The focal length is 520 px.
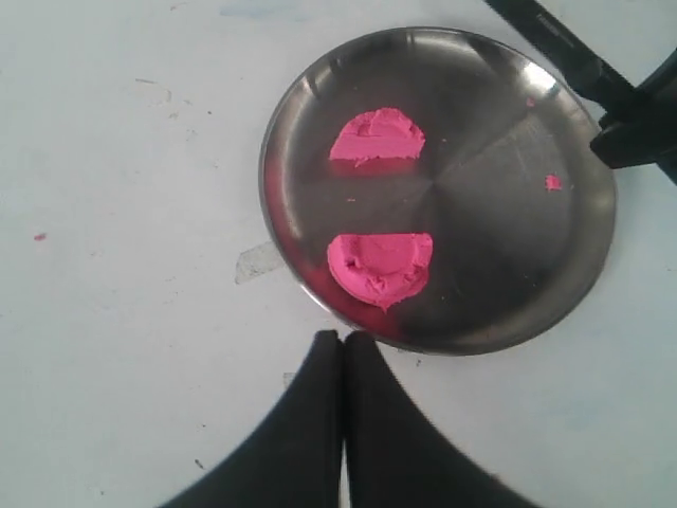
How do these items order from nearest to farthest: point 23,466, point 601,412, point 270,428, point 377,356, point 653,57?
point 270,428
point 377,356
point 23,466
point 601,412
point 653,57

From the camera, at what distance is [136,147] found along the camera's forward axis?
1.272ft

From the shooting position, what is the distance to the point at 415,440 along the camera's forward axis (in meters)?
0.074

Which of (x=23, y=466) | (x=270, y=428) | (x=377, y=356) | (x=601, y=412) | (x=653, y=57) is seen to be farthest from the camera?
(x=653, y=57)

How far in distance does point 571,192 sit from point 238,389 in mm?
279

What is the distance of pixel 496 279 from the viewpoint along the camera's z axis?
0.367 metres

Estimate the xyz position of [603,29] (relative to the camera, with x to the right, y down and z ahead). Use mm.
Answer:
(234, -177, 462)

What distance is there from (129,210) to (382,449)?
338 millimetres

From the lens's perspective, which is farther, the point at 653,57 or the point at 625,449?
the point at 653,57

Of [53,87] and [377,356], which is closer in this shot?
[377,356]

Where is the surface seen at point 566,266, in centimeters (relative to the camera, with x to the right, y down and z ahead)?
(16.2, 2.5, 37.0)

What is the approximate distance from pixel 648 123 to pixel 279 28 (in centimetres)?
28.7

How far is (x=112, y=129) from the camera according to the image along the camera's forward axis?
39.2cm

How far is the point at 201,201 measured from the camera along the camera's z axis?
1.230 feet

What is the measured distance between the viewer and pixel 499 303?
0.361 m

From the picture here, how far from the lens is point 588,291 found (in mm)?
357

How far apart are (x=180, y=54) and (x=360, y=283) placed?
24.0cm

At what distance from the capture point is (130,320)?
0.342 m

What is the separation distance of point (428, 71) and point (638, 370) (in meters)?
0.268

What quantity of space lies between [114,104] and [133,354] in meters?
0.191

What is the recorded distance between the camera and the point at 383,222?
1.237 feet

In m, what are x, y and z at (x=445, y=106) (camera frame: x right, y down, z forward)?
(0.087, -0.100, 0.418)

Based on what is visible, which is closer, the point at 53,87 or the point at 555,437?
the point at 555,437
